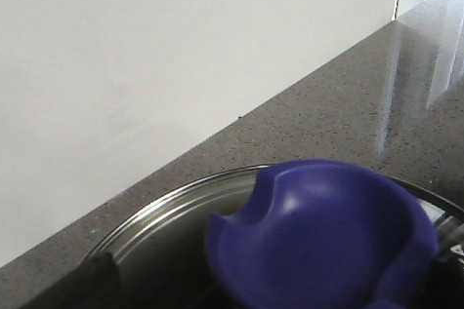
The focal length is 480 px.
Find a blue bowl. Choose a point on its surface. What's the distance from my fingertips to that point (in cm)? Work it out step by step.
Where the fingertips would meet: pixel (274, 289), depth ≈ 11.6 cm
Blue bowl: pixel (326, 252), depth ≈ 13.2 cm
Ahead = object depth - fingertip depth = 13.2 - 11.6 = 1.6 cm
Right of the fingertips ≈ 1.4 cm
Down from the fingertips ≈ -0.6 cm
Straight-line distance = √(ahead² + right² + down²) = √(1.6² + 1.4² + (-0.6)²) = 2.2 cm
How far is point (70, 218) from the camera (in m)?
0.391
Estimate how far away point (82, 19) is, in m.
0.329
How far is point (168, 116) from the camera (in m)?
0.431
